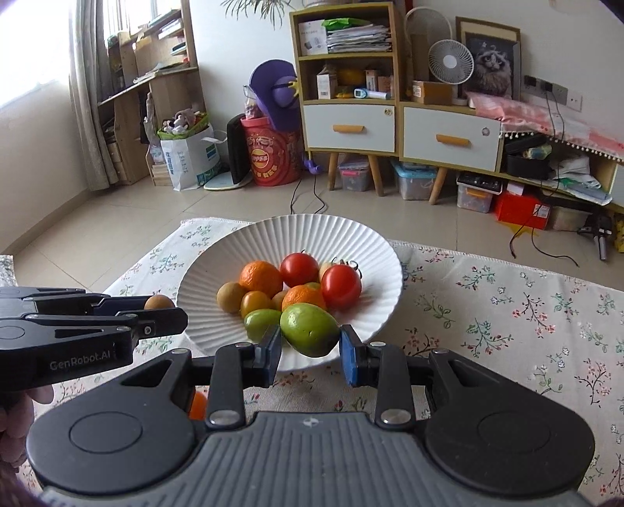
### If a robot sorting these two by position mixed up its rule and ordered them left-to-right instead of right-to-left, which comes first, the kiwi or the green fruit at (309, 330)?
the kiwi

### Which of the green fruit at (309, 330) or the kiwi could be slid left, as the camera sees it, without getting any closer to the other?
the kiwi

